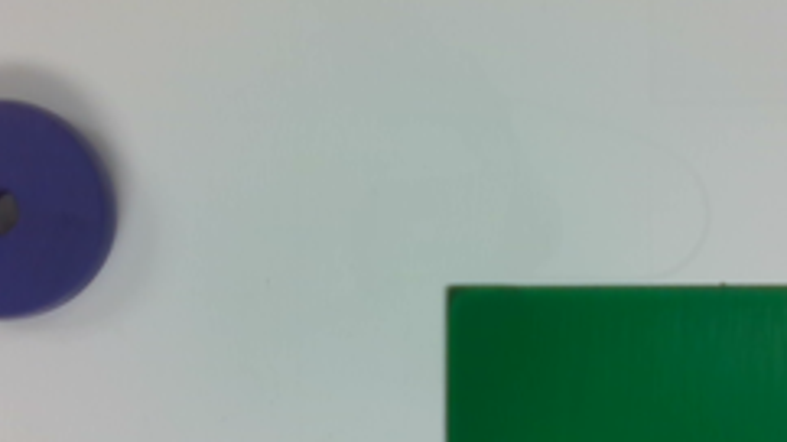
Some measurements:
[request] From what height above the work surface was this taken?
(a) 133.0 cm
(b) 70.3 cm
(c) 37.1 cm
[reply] c
